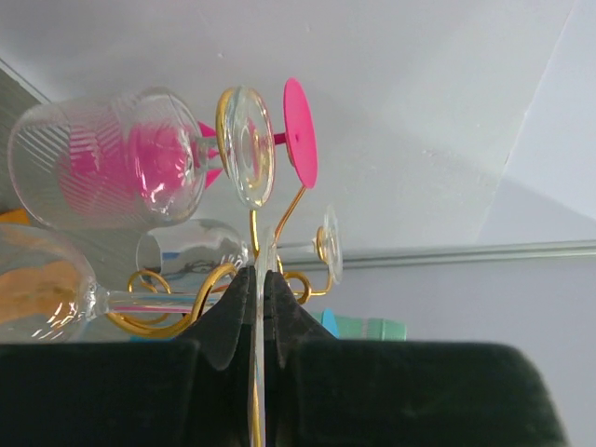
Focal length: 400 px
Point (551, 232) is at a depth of 90 cm.
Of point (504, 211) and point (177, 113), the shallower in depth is point (177, 113).
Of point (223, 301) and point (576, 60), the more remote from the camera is point (576, 60).
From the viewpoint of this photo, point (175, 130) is 18 cm away.
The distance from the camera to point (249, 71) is 47 cm.
